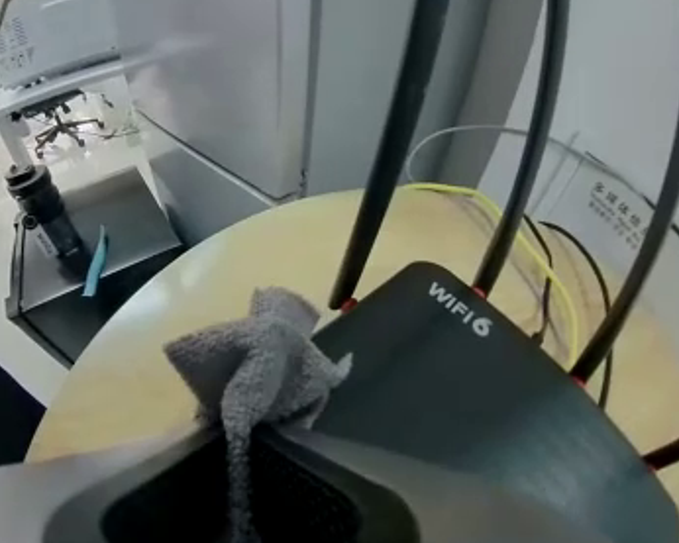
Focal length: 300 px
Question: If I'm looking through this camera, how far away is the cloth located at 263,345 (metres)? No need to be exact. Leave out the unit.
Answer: 0.11

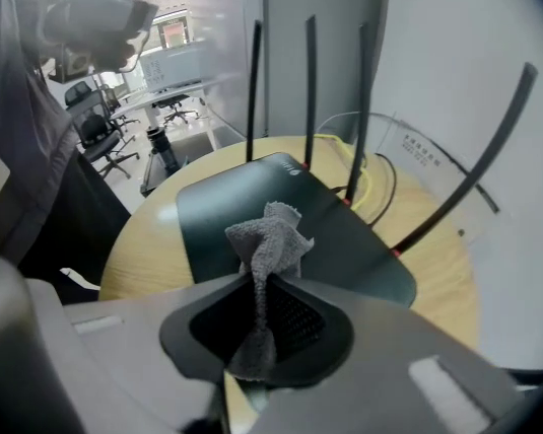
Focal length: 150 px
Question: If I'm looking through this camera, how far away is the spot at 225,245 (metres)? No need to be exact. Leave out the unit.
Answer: 0.14

